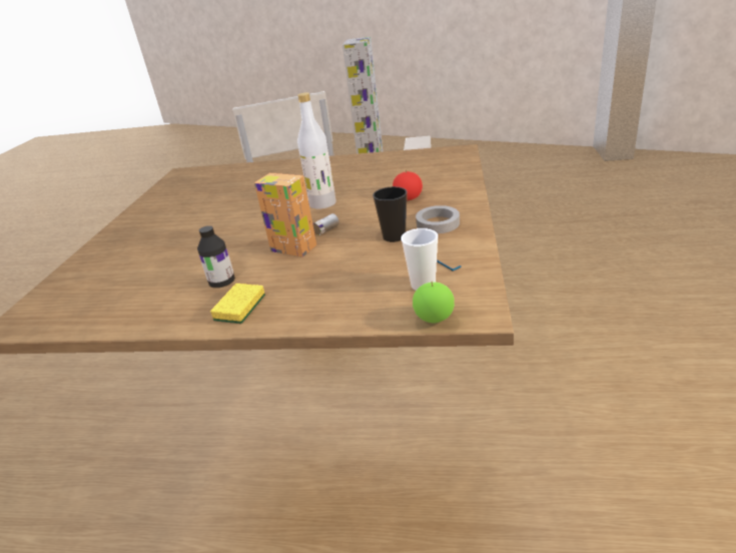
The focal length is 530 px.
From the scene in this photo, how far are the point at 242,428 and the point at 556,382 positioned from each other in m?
1.11

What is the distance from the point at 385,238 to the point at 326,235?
0.16m

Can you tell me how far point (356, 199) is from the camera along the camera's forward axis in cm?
147.4

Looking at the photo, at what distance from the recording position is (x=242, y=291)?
3.559ft

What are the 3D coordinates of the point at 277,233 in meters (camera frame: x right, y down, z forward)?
(-0.211, -0.100, 1.227)

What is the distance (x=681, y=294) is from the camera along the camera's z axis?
219.9 cm

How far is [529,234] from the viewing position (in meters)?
2.77

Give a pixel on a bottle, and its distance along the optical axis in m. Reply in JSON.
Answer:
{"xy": [214, 258], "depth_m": 1.118}

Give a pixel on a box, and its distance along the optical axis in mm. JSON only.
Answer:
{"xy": [285, 213], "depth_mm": 1181}

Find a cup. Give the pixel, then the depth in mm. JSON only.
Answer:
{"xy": [392, 211], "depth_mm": 1187}

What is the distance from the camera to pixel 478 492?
1535 mm

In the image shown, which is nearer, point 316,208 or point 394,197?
point 394,197

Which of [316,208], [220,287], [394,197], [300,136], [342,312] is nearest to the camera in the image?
[342,312]

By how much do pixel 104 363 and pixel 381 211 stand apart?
5.440 ft

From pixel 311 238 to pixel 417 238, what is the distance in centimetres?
30.5

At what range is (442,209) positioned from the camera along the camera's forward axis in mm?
1309

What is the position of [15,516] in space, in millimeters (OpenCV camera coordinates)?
(-1102, 749, 1648)

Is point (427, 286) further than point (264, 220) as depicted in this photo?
No

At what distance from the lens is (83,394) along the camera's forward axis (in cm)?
210.4

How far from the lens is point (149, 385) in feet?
6.90
